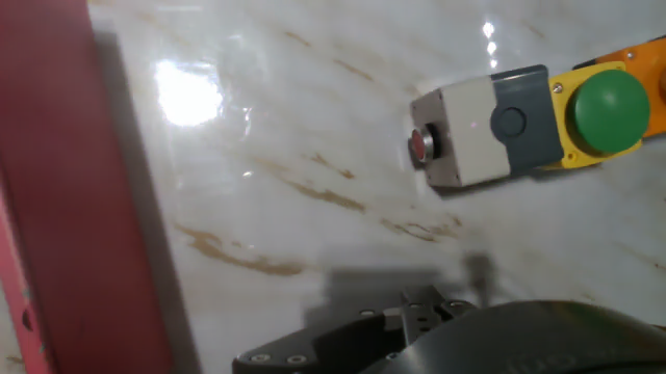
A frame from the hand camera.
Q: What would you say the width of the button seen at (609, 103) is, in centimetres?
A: 5.9 cm
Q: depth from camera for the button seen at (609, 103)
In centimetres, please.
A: 34.3 cm
